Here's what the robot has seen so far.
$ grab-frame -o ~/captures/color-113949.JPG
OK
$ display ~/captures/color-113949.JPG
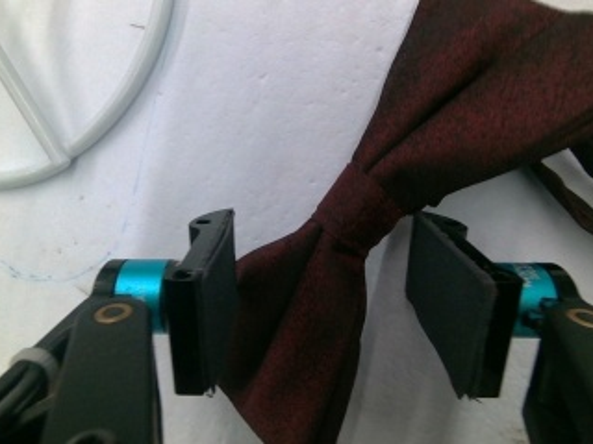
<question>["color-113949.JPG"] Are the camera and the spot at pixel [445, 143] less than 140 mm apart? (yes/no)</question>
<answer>yes</answer>
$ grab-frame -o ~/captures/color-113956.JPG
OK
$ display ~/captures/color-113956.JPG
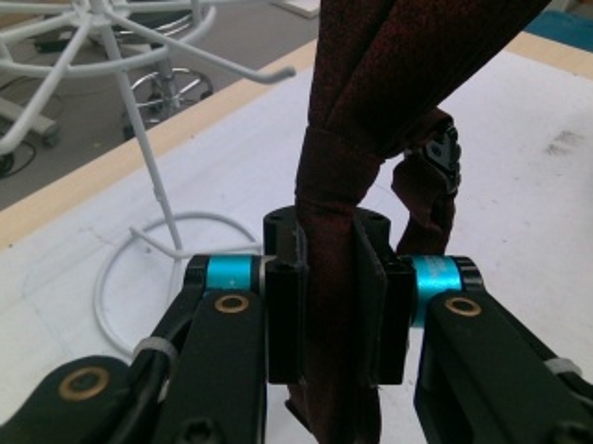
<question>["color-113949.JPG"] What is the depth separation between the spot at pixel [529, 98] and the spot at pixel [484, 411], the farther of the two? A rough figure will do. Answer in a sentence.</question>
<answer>The range offset of the spot at pixel [484, 411] beyond the spot at pixel [529, 98] is 32 mm.</answer>
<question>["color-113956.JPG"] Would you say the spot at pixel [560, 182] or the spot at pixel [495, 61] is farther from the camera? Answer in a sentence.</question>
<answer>From the camera's viewpoint, the farther of the spot at pixel [560, 182] and the spot at pixel [495, 61] is the spot at pixel [495, 61].</answer>
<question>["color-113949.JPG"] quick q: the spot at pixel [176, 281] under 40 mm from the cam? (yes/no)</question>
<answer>no</answer>
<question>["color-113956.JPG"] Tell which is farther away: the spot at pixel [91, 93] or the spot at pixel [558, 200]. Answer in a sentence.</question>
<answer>Of the spot at pixel [91, 93] and the spot at pixel [558, 200], the more distant from the viewpoint is the spot at pixel [91, 93].</answer>
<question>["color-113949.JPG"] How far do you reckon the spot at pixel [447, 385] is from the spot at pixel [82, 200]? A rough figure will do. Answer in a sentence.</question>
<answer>The segment joining the spot at pixel [447, 385] and the spot at pixel [82, 200] has a length of 126 mm.</answer>
